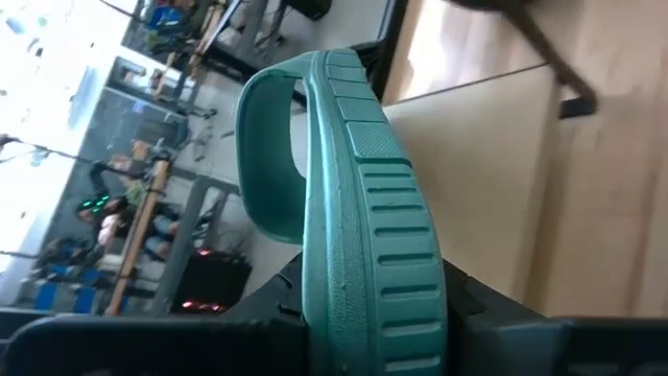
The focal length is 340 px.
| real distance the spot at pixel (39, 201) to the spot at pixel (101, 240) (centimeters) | 87.5 |
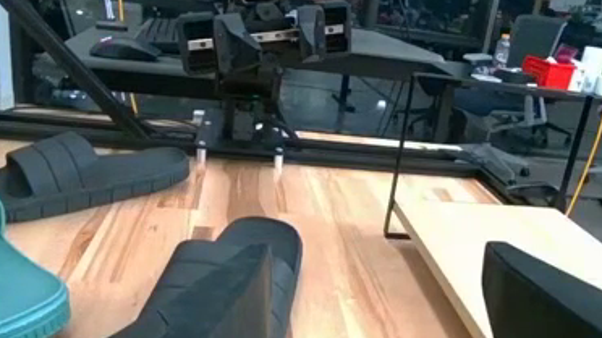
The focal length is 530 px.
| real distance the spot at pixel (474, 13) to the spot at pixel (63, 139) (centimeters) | 347.8 |
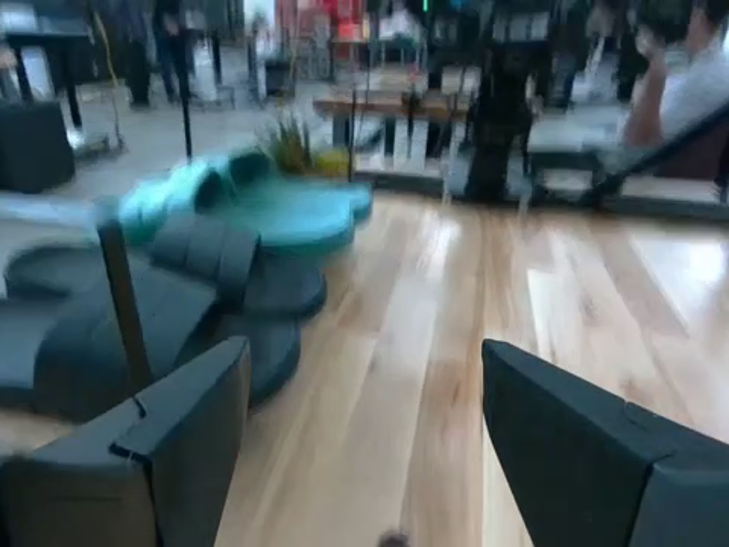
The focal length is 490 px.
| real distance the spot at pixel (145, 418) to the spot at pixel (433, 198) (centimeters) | 72.5 |
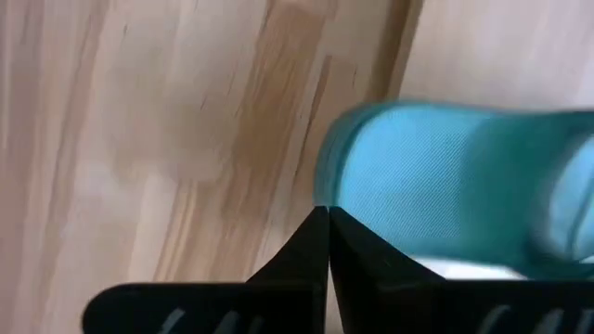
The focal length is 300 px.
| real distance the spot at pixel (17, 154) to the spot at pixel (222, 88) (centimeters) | 10.9 |
